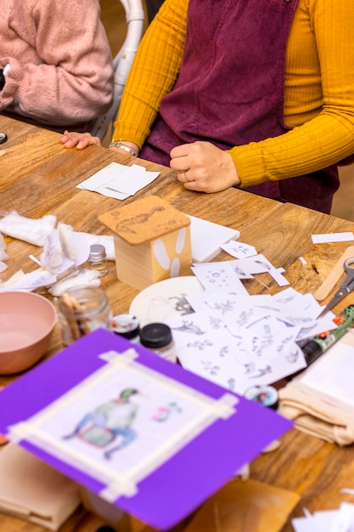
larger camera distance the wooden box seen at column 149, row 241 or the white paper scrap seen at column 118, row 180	The white paper scrap
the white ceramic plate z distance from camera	1.32 m
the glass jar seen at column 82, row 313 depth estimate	1.19 m
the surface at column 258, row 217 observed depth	1.49 m
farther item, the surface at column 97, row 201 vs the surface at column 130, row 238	The surface at column 97, row 201
